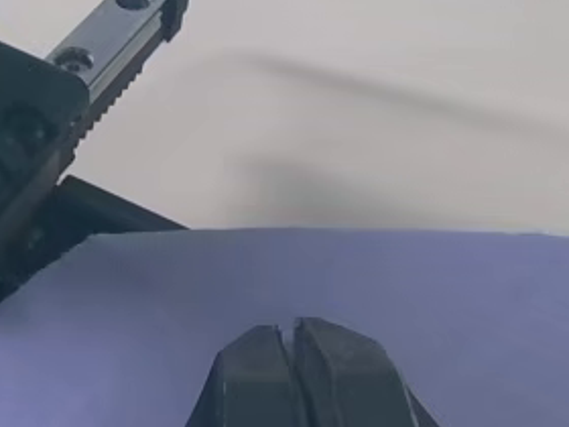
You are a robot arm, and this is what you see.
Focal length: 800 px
### Where along the depth axis is the spot at pixel (5, 104), counting from the camera in cm?
10.4 cm

### Would you say the spot at pixel (226, 401) or the spot at pixel (507, 381) is farther from the camera?
the spot at pixel (507, 381)

### Say the depth of the spot at pixel (267, 125). In cm, please.
19.6 cm

